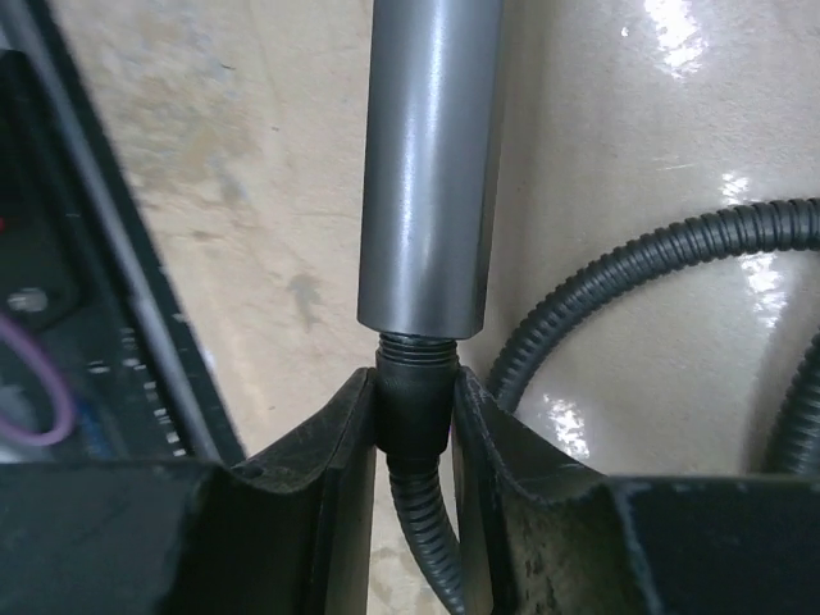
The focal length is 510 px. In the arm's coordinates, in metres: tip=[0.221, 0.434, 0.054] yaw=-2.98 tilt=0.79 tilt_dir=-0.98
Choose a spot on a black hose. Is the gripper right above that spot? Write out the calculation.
Black hose: pixel (778, 224)
Where the gripper would land: (459, 347)
Offset right in the picture ≈ 0.092 m
Offset up in the picture ≈ 0.044 m
Picture right, in the arm's axes = (cos(yaw), sin(yaw)) = (cos(-2.98), sin(-2.98)) = (-0.987, -0.161)
Picture up, in the arm's axes = (-sin(yaw), cos(yaw)) = (0.161, -0.987)
Move = offset right × picture right + offset up × picture up = 0.092 × (-0.987, -0.161) + 0.044 × (0.161, -0.987) = (-0.084, -0.058) m
Goal = tip + move = (0.221, 0.434) + (-0.084, -0.058) = (0.137, 0.376) m
Length of the move = √((-0.084)² + (-0.058)²) = 0.102 m
Lined up (within 0.02 m)? 0.102 ≥ 0.02, so no
